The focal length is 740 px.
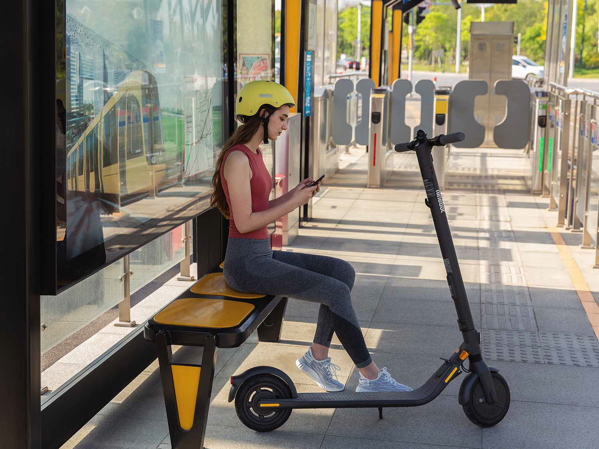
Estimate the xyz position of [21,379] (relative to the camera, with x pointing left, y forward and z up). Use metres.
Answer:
(0.89, 2.40, -0.50)

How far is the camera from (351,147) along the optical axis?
15.2m

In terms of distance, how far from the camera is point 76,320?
3475 millimetres

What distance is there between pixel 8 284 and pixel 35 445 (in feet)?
1.86

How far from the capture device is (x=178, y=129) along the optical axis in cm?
370

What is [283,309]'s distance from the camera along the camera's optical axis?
13.7 feet

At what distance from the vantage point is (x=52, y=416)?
275cm

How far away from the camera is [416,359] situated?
3988 millimetres

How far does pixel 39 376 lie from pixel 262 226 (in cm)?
118

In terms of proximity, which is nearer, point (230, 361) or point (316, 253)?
point (230, 361)

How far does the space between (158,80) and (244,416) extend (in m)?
1.55

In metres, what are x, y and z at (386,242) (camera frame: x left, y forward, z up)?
(-0.81, 6.96, -0.17)

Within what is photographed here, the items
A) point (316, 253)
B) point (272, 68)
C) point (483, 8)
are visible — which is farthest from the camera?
point (483, 8)

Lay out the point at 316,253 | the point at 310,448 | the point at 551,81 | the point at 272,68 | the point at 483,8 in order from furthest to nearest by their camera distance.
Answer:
the point at 483,8, the point at 551,81, the point at 316,253, the point at 272,68, the point at 310,448

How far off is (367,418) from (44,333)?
4.74 feet

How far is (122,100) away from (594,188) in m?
4.49

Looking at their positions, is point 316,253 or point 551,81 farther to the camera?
point 551,81

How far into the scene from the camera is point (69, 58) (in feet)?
8.21

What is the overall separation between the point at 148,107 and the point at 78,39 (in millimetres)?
710

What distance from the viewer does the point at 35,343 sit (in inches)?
95.4

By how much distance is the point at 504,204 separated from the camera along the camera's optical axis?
350 inches

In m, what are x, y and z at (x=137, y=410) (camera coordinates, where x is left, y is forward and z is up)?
(0.73, 3.36, -0.84)

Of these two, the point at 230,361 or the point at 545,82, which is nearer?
the point at 230,361
